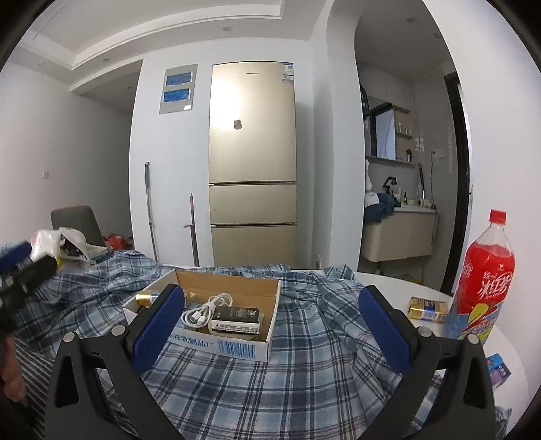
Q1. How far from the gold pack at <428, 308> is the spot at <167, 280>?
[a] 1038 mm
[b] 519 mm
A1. b

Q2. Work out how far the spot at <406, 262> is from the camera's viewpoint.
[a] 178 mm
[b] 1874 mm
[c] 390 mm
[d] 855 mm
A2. b

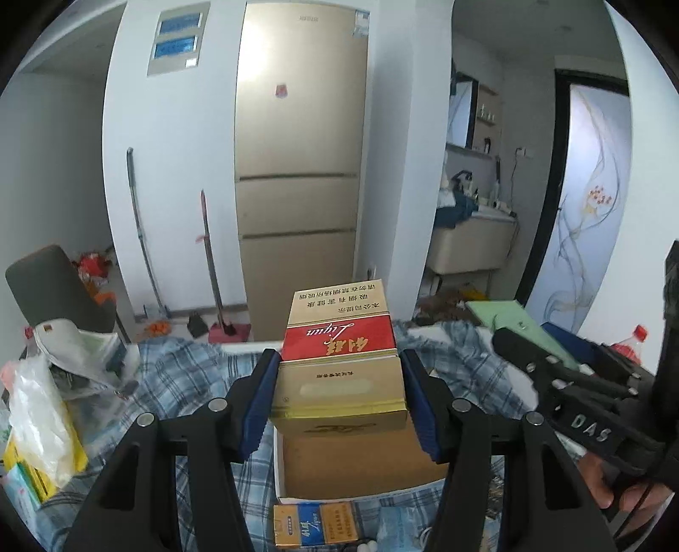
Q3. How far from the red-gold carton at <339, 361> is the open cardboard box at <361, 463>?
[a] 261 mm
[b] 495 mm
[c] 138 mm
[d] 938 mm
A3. a

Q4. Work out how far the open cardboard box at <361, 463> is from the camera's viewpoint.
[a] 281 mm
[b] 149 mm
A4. a

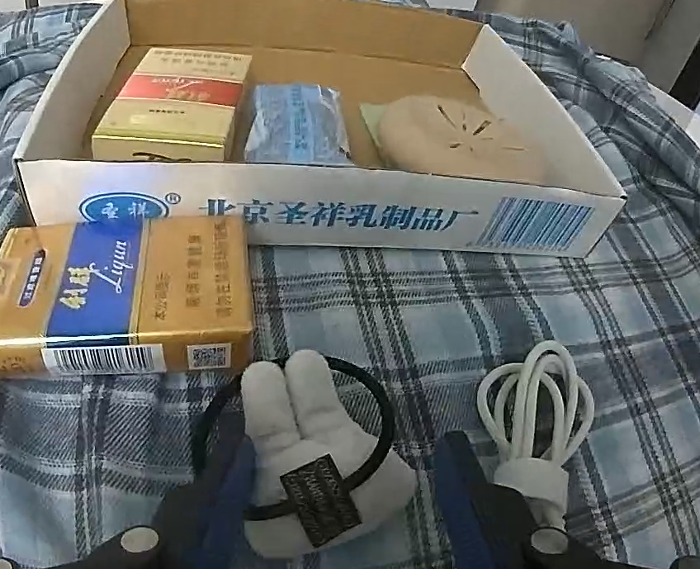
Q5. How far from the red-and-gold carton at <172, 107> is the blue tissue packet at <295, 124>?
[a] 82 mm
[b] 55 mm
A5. b

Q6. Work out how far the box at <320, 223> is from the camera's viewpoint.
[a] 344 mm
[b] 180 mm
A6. b

